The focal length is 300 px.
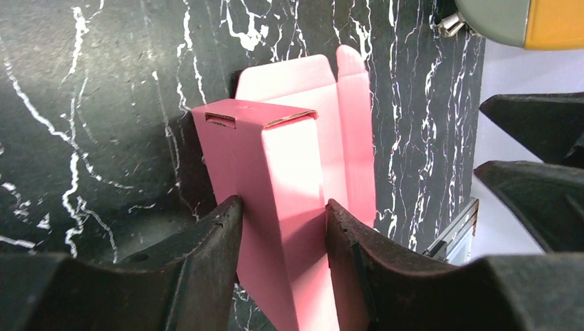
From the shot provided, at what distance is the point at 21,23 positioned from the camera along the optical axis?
11.3 cm

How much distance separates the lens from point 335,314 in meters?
0.15

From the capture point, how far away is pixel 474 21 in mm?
331

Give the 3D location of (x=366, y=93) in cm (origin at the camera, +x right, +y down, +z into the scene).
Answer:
(7.4, -6.9, 27.6)

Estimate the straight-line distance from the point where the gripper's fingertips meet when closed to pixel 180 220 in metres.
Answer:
0.07

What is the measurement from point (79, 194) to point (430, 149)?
418 millimetres

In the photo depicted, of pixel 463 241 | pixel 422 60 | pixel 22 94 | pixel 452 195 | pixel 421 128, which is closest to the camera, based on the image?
pixel 22 94

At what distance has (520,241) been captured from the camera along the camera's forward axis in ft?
2.01

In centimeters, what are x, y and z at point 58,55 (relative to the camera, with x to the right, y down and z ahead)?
(-9.5, -4.7, 12.2)

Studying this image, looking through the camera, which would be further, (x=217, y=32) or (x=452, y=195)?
(x=452, y=195)

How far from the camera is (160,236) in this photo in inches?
6.50

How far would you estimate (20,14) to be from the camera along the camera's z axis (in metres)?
0.11

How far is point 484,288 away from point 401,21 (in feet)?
1.10

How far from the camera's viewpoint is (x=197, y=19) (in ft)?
0.53

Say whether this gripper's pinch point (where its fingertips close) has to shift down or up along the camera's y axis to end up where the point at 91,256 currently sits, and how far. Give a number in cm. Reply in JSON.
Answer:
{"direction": "down", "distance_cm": 2.5}

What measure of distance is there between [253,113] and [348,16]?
0.17 m

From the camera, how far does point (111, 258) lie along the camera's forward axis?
0.15 meters

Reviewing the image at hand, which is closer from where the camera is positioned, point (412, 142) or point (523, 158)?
point (412, 142)

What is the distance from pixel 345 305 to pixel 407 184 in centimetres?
32.0

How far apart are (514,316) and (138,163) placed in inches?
6.18

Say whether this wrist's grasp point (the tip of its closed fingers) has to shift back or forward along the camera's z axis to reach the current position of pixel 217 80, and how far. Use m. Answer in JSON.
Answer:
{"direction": "forward", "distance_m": 0.025}

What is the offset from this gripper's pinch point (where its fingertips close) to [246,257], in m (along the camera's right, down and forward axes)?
(-0.019, 0.031, 0.013)

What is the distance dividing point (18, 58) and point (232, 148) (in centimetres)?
8.9

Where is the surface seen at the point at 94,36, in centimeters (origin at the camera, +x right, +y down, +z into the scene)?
(-8.5, -5.8, 12.9)

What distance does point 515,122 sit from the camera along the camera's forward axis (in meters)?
0.19

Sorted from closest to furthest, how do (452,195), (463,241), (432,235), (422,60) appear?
(422,60)
(432,235)
(452,195)
(463,241)
